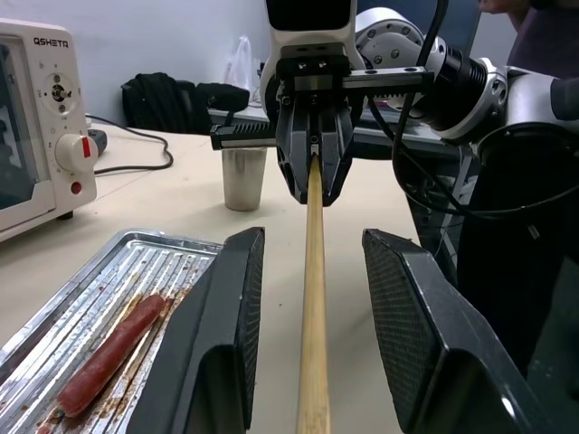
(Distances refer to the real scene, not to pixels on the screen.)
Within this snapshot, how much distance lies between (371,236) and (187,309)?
2.02 inches

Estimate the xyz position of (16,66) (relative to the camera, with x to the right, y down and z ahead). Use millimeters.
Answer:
(-229, -129, 298)

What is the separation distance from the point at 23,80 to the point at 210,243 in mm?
214

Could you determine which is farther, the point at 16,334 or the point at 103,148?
the point at 103,148

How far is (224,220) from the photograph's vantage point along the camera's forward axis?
432mm

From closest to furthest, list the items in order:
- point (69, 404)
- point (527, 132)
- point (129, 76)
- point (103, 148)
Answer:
point (69, 404) → point (527, 132) → point (103, 148) → point (129, 76)

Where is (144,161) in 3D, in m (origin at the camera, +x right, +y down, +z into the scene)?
(-0.250, -0.100, 0.618)

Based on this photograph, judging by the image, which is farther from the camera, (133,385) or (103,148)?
(103,148)

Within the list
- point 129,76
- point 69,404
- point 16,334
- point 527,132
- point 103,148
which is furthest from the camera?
point 129,76

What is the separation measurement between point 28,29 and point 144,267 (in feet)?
0.74

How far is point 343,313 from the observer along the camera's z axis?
0.29 m

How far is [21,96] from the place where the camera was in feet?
1.00

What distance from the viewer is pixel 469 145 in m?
0.32

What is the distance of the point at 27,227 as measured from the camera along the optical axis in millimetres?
324

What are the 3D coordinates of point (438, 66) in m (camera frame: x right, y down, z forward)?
(0.112, -0.114, 0.264)

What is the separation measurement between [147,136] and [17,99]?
47.2cm

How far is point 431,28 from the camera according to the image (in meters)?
0.22

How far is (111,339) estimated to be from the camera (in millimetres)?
222

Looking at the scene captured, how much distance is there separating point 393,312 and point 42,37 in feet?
1.26

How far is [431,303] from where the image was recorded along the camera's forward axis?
0.06m

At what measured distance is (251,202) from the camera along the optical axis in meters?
0.46

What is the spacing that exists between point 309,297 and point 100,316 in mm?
227

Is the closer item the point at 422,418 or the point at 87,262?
the point at 422,418
